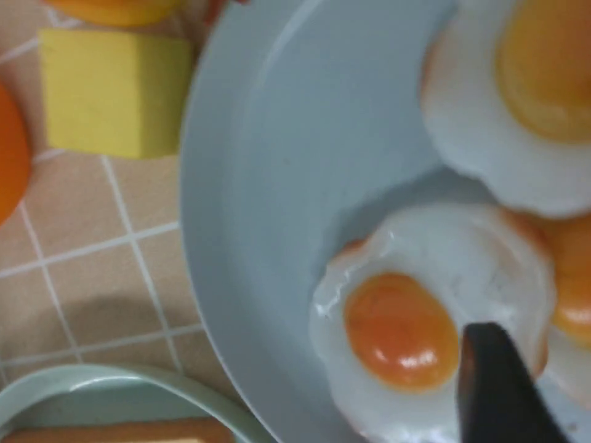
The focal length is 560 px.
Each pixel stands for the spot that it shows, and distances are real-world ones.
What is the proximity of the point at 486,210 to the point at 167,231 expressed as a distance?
0.386 feet

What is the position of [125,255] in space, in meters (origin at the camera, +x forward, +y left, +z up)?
(0.225, 0.067, -0.013)

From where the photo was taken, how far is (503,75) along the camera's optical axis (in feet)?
0.474

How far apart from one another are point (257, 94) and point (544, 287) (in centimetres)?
10.5

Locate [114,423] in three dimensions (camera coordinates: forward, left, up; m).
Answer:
(0.236, 0.074, -0.084)

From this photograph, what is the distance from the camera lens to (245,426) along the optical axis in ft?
0.654

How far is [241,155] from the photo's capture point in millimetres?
189

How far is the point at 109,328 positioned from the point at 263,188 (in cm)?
9.8

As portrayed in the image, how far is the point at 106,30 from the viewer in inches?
6.65

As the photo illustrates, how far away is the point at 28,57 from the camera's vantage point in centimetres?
22.2

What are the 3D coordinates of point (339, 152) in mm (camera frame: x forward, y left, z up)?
(177, -14, 22)

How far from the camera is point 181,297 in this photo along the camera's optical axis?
8.59 inches

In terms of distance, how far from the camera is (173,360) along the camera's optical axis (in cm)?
22.5

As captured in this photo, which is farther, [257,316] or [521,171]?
[257,316]

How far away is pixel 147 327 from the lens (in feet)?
0.747

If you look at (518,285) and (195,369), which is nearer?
(518,285)

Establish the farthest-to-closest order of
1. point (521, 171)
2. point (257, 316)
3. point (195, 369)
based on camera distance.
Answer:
1. point (195, 369)
2. point (257, 316)
3. point (521, 171)

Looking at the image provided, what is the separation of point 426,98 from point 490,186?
31 mm

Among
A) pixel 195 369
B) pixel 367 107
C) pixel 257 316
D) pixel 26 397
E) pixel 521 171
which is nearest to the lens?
pixel 521 171

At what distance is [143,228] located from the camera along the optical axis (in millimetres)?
219

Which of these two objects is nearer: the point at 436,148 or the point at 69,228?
the point at 436,148

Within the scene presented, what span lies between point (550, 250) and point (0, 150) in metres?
0.191
